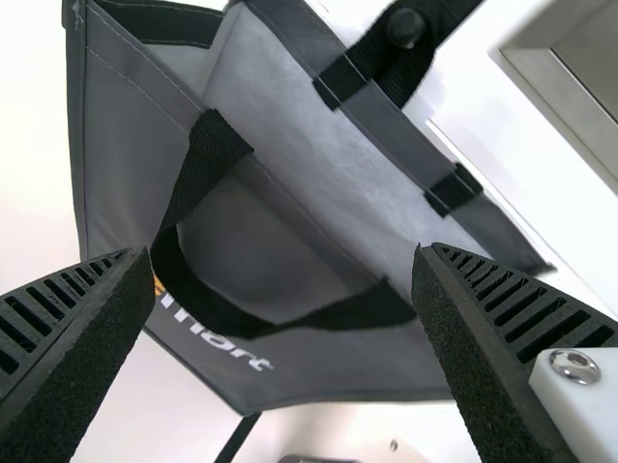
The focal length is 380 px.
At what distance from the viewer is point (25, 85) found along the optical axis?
1.720 ft

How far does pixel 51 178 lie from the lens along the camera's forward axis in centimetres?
51.2

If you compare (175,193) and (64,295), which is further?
(175,193)

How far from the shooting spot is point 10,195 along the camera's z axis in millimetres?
478

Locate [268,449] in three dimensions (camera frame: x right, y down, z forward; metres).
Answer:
(-0.055, 0.295, 0.508)

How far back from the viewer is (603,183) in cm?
39.6

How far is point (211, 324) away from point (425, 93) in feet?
1.104

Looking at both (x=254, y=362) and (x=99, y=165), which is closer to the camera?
(x=99, y=165)

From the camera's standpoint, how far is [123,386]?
0.455 meters

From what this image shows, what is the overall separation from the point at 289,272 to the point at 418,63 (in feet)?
0.526

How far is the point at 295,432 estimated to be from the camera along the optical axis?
53.6 centimetres

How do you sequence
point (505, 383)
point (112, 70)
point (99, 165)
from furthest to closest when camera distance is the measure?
point (99, 165) → point (112, 70) → point (505, 383)

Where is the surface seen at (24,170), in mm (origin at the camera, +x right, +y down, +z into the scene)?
(-377, -81, 500)

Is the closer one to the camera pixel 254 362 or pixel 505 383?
pixel 505 383

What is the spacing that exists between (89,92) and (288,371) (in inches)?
9.68

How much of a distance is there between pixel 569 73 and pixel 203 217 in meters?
0.357

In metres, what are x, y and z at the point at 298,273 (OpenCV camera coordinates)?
(-0.006, 0.024, 0.218)

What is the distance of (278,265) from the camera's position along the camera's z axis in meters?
0.223

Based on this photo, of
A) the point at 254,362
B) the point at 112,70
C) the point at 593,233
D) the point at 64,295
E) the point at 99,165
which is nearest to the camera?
the point at 64,295

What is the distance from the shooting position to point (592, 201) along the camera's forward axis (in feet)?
1.350

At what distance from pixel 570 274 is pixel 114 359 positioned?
21.08 inches

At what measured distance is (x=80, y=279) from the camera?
9.3 centimetres
